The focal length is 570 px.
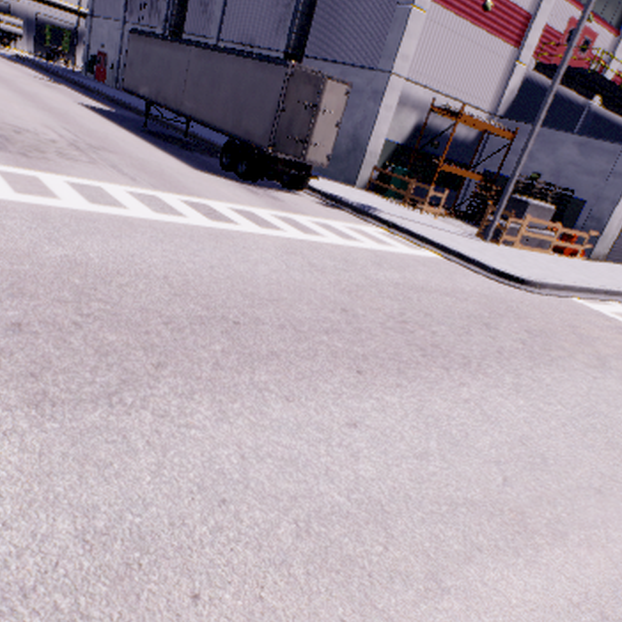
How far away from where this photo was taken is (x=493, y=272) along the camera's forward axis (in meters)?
17.4

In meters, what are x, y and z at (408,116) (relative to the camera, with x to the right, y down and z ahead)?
(4.43, -8.80, 28.88)

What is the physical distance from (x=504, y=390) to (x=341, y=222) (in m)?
11.5

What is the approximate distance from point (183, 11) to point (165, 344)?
3845cm

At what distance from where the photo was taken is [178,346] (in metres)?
6.48

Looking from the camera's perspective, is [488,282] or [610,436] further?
[488,282]

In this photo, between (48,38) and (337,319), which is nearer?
(337,319)

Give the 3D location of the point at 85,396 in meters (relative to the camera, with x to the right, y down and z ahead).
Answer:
(-2.03, 0.78, 4.90)

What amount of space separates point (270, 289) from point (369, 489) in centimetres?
533

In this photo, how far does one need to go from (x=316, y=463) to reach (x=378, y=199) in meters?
22.7

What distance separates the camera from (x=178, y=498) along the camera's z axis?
13.0 ft

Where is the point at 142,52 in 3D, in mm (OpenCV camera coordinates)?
(-8267, -12165, 29313)

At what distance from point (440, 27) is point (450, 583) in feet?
92.4

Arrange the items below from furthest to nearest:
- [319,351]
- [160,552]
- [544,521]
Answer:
[319,351] → [544,521] → [160,552]

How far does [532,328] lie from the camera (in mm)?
12694

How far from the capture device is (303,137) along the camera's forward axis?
2045cm

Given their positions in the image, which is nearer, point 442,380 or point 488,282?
point 442,380

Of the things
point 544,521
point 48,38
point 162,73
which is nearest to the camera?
point 544,521

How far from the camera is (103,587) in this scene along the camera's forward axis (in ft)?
9.92

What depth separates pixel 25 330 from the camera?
5737 millimetres

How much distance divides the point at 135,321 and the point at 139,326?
151mm

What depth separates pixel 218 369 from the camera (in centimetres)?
622

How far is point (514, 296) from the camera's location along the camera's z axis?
15612 millimetres
